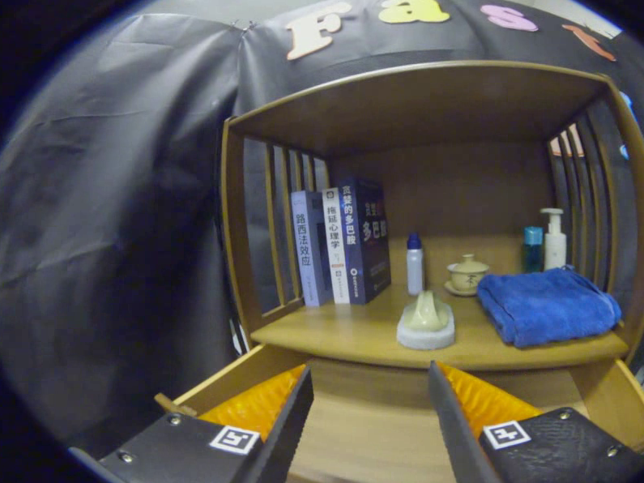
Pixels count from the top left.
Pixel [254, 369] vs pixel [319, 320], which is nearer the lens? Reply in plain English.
Should be pixel [254, 369].
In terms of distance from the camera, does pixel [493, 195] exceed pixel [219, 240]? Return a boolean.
False
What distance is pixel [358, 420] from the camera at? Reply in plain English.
0.280 meters, roughly.
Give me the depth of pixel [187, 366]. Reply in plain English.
It's roughly 0.566 meters from the lens.
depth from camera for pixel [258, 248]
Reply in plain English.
About 0.721 meters from the camera.
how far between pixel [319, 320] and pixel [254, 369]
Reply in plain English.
roughly 0.136 meters
